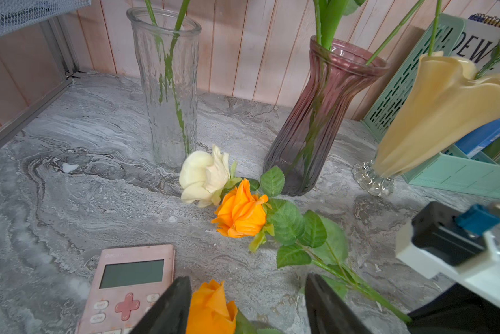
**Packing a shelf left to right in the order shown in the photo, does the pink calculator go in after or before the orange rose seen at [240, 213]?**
before

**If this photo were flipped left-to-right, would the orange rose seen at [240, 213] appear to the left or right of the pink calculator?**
left

